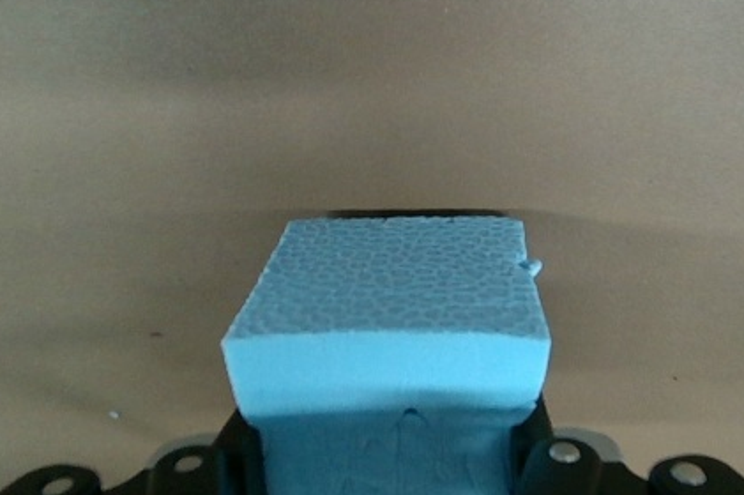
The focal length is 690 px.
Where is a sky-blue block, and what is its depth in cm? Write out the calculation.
Position in the image: (387, 347)
Edges: (237, 399), (536, 399)
Apparent size = 536 - 237 = 299 px
Real size ~ 5.7 cm
Distance from the camera = focal length * real size / apparent size = 690 * 5.7 / 299 = 13.2 cm
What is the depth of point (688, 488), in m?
0.107
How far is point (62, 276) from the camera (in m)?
0.187
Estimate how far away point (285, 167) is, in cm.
17.2
